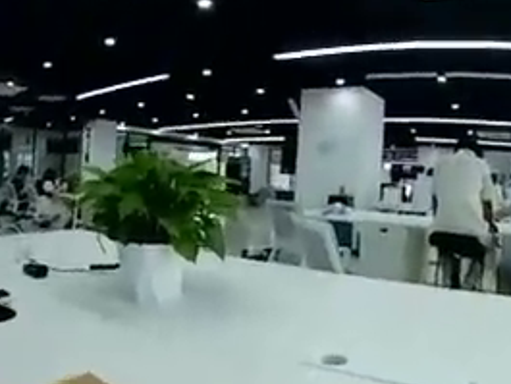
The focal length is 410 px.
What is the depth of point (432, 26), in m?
3.608
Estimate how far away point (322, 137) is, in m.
5.495
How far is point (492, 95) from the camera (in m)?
5.095
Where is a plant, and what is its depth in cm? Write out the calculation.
Location: (151, 201)
Endpoints: (146, 243), (168, 159)
Apparent size = sqrt((168 - 146)**2 + (243 - 159)**2) = 87 px
Actual size ~ 17.8 cm
Depth = focal length * actual size / apparent size = 410 * 17.8 / 87 = 83.9 cm
